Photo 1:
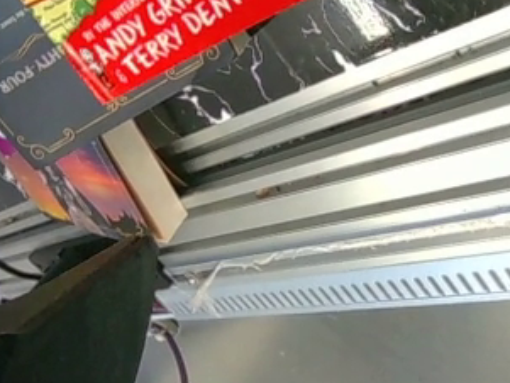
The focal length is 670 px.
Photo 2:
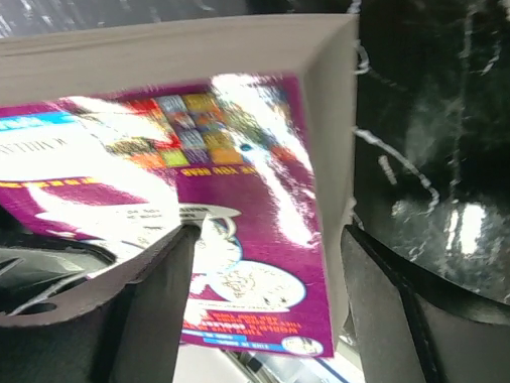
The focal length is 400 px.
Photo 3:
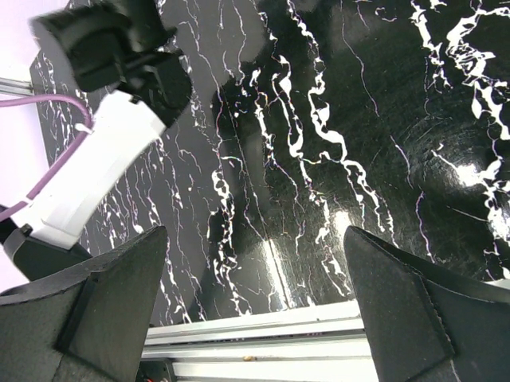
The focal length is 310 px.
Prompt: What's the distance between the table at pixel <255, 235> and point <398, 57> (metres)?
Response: 0.254 m

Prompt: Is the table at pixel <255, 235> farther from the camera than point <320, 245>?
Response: Yes

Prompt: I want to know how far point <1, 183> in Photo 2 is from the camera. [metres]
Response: 0.143 m

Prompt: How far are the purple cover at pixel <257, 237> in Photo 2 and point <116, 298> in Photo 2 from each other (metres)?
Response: 0.060 m

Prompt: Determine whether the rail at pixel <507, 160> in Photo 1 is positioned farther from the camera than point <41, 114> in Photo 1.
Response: No

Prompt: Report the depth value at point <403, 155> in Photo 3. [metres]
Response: 0.294 m

